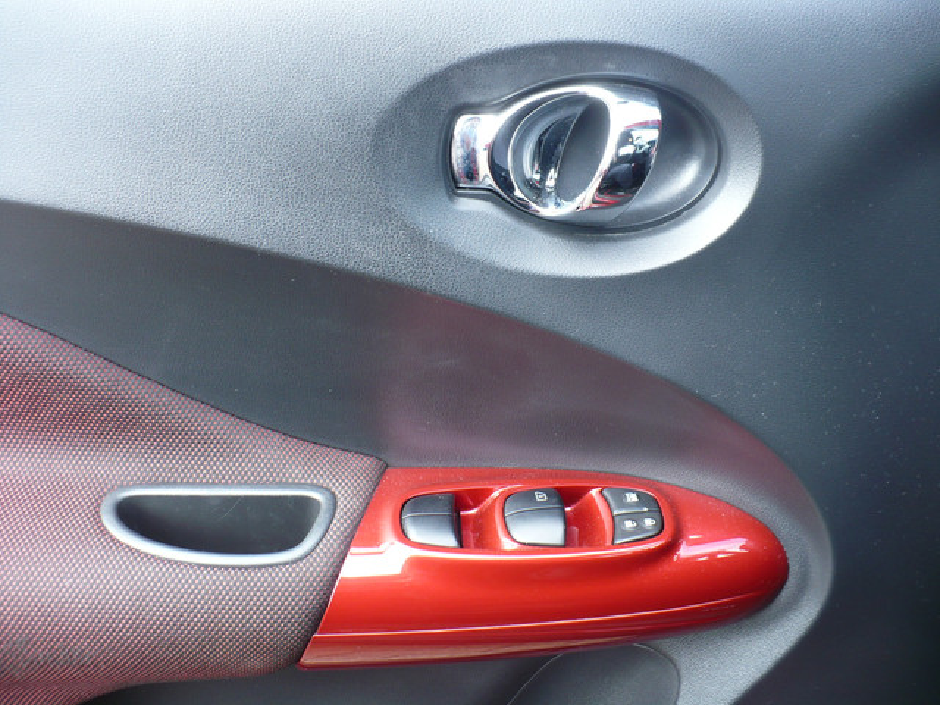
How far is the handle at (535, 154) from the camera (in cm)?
57.7
